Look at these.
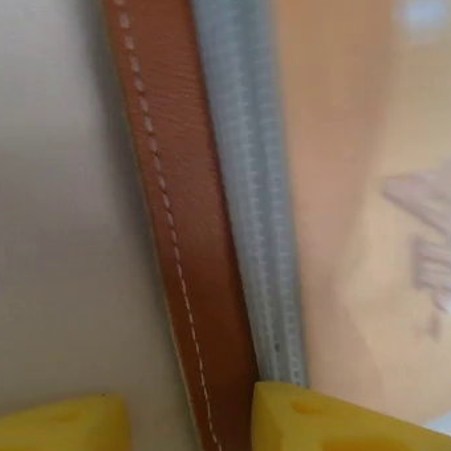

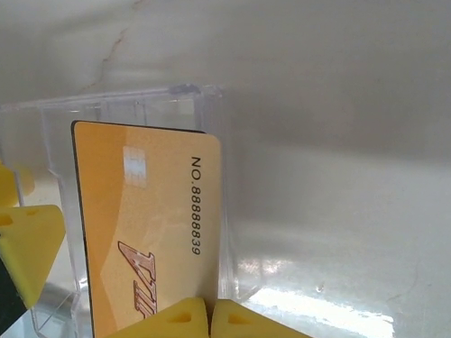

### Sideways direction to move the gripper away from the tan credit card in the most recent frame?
Right

